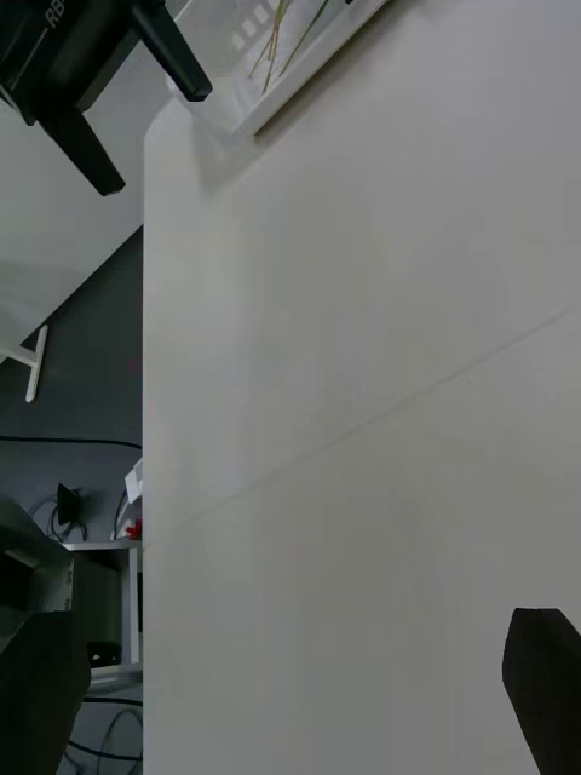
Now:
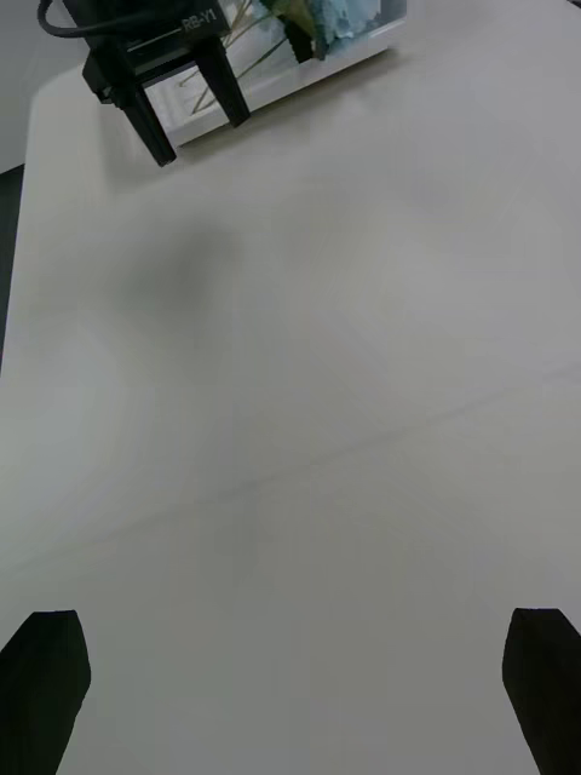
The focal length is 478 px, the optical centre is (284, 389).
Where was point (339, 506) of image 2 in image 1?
[422, 444]
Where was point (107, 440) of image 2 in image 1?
[218, 415]
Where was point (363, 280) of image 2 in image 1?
[433, 208]
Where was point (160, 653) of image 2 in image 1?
[272, 596]
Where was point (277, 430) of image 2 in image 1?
[359, 379]
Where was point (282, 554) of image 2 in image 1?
[370, 497]
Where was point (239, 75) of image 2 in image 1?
[297, 45]
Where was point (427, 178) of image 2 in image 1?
[497, 74]
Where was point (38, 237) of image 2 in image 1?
[155, 255]
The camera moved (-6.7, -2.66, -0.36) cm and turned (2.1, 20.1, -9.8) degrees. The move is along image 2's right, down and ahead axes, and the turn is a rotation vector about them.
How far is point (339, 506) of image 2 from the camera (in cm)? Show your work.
In image 1: (422, 444)
Lens distortion: small
Without the rotation = (422, 444) rotated by (-2.1, -20.1, 9.8) degrees = (239, 468)
Parallax in x = 239 - 339 = -100 px
Pixels from centre = 239 - 284 = -45 px
Depth = (focal length × move right - pixels from centre × move ahead) / parallax = (478 × (-6.7) - (-45) × (-0.36)) / (-100) = (-3202.6 - 16.2) / (-100) = -3218.8 / (-100) = 32.2 cm
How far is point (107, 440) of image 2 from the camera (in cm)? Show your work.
In image 1: (218, 415)
Lens distortion: small
Without the rotation = (218, 415) rotated by (-2.1, -20.1, 9.8) degrees = (25, 408)
Parallax in x = 25 - 107 = -82 px
Pixels from centre = 25 - 284 = -259 px
Depth = (focal length × move right - pixels from centre × move ahead) / parallax = (478 × (-6.7) - (-259) × (-0.36)) / (-82) = (-3202.6 - 93.24) / (-82) = -3295.84 / (-82) = 40.2 cm
